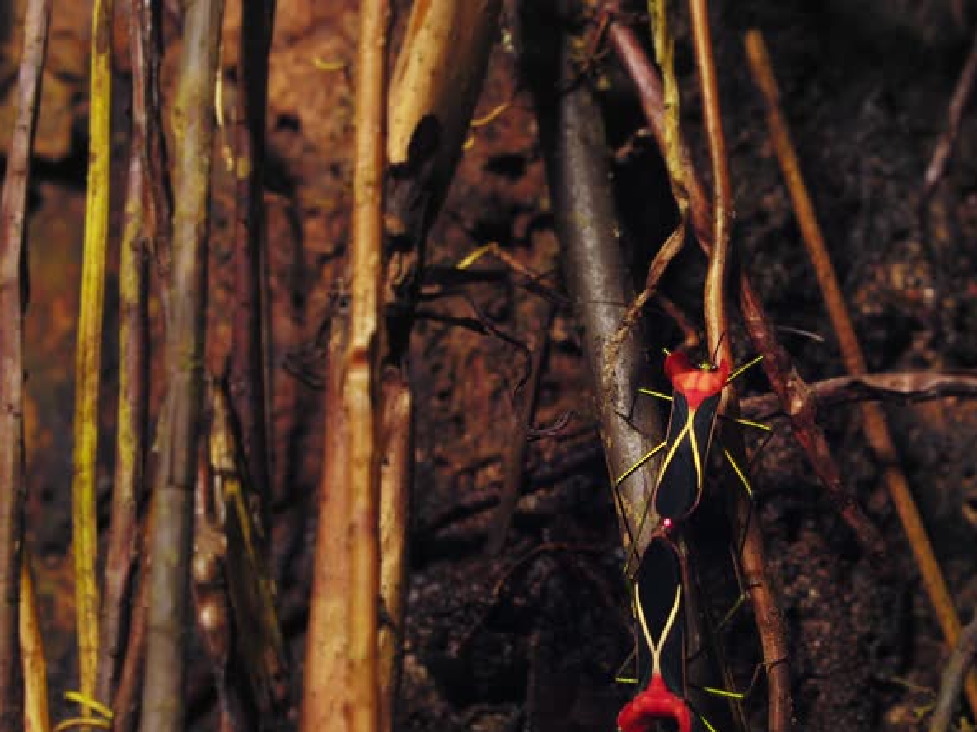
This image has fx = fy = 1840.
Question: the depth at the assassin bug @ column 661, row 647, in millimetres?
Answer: 173 millimetres

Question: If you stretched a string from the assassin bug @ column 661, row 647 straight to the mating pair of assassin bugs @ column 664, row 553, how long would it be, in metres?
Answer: 0.009 metres

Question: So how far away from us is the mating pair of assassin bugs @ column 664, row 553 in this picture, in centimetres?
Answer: 17.5 centimetres

